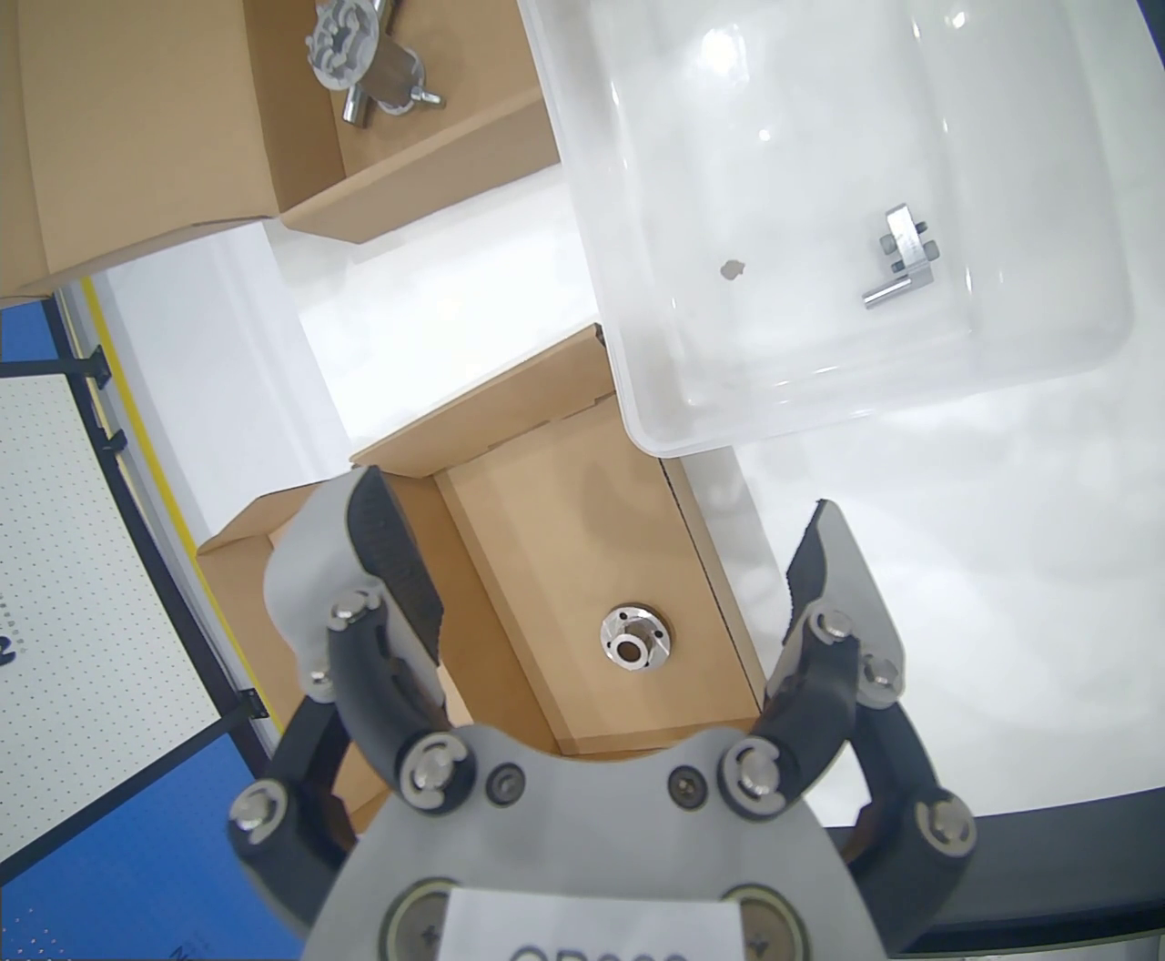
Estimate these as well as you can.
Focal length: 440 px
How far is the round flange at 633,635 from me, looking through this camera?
31.2 centimetres

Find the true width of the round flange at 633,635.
5.3 centimetres

